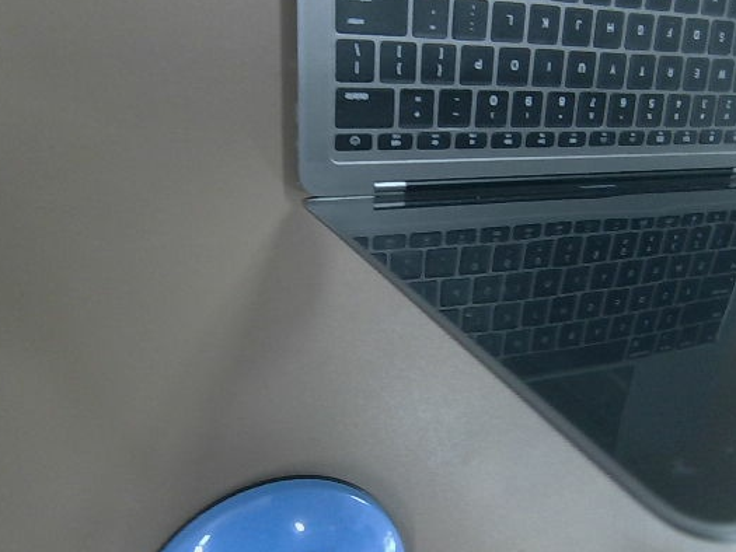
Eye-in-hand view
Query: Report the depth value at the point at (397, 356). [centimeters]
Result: about 32.1 centimeters
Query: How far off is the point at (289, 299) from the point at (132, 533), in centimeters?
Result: about 12.6 centimeters
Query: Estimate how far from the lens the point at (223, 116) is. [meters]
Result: about 0.258 meters
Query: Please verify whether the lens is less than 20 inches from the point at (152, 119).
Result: yes
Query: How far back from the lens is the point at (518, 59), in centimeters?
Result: about 29.2 centimeters
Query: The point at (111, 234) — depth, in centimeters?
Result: about 25.4 centimeters
